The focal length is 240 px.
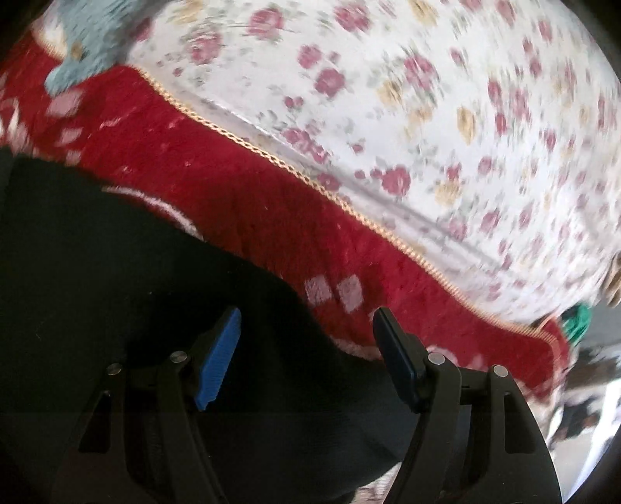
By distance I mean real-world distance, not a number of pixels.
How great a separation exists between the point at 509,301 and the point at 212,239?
41.5 centimetres

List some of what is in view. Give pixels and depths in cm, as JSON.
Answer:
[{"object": "floral sheet", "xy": [426, 115], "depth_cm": 14.7}, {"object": "red-and-white fleece blanket", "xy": [272, 217], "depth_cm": 15.8}, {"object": "black pants", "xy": [116, 290], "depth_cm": 9.0}]

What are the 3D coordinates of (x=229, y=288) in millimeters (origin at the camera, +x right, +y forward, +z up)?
(-43, 126, -19)

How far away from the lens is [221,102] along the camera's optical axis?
15.3cm

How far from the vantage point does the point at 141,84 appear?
0.12 m

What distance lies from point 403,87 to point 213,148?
150 mm

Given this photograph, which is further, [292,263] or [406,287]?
[406,287]

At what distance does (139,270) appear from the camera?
100 millimetres

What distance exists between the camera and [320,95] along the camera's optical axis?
14.7cm

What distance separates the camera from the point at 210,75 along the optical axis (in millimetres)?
136

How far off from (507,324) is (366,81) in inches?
17.84

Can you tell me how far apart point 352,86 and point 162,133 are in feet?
0.47

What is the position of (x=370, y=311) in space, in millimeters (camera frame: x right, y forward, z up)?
(47, 170, -42)

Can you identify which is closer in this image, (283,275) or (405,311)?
(283,275)

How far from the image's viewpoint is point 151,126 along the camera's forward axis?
131 mm

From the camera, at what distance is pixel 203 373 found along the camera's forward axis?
0.07 metres

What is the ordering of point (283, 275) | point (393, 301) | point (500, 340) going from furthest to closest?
point (500, 340), point (393, 301), point (283, 275)

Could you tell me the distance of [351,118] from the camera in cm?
15.6
